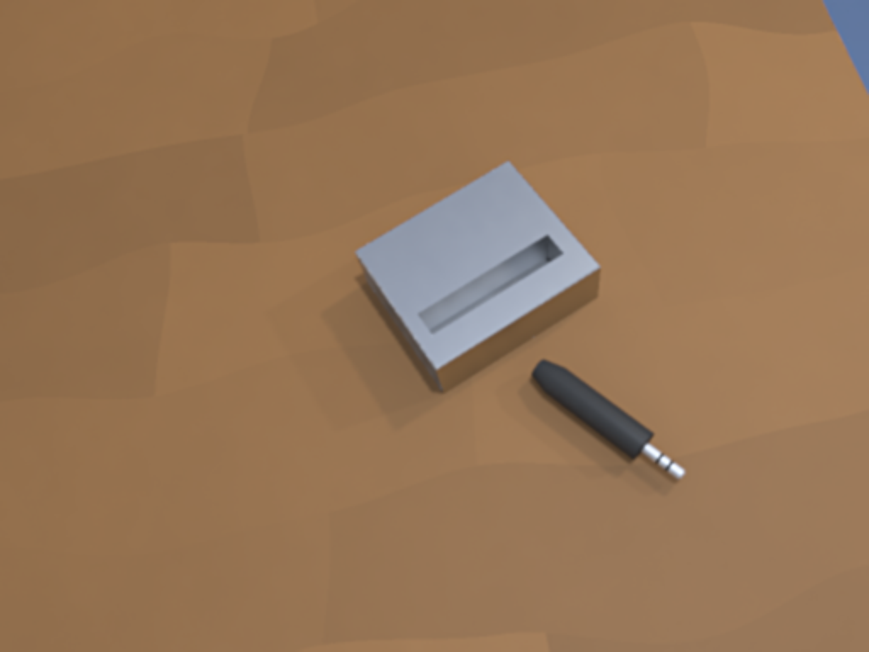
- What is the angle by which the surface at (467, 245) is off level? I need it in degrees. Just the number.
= 0
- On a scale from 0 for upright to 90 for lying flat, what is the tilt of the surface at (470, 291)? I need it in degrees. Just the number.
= 2
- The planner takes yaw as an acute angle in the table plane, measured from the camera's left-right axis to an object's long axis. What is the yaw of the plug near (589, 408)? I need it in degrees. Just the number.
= 42
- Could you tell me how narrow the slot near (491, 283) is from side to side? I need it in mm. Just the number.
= 9
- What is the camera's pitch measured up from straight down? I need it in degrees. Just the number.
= 27
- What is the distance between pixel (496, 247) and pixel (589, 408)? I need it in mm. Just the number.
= 60
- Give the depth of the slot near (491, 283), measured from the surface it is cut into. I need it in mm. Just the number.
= 14
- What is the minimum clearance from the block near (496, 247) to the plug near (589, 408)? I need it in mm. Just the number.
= 11
